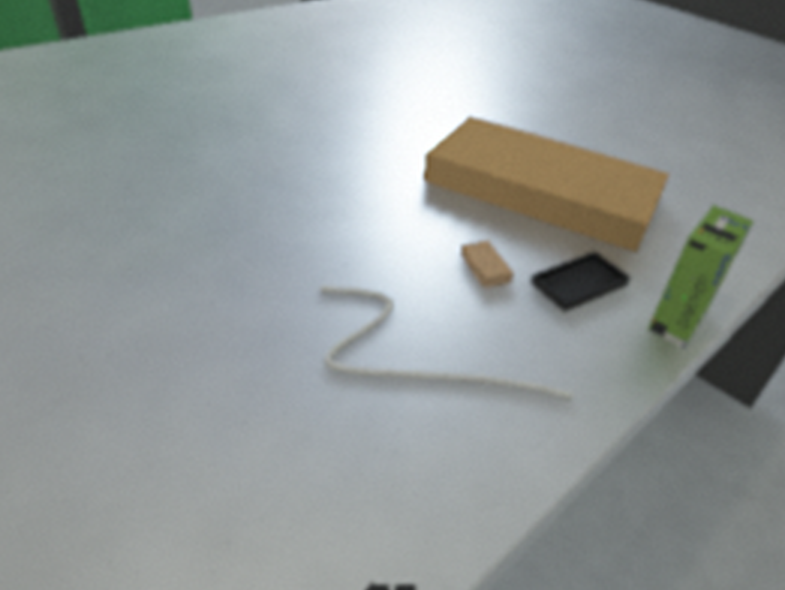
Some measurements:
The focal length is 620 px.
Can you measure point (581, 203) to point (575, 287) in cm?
Approx. 10 cm.
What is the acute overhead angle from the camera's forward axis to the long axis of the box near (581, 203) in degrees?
Approx. 64°.
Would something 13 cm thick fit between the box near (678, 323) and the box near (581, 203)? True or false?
False.
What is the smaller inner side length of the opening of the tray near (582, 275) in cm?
Approx. 4 cm.
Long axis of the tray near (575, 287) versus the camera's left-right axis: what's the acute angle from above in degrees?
Approx. 31°.
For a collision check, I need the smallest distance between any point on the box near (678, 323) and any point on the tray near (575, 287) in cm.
Approx. 4 cm.
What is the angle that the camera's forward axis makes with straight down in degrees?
Approx. 51°.
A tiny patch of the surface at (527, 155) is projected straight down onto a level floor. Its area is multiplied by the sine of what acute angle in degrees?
Approx. 90°.
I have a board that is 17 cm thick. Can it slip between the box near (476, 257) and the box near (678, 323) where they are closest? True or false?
False.
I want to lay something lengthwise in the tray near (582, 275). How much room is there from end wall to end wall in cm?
Approx. 8 cm.
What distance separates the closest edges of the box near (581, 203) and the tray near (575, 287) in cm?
Approx. 4 cm.
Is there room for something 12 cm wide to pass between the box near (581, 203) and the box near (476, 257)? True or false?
False.
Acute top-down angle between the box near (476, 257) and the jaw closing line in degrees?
Approx. 66°.
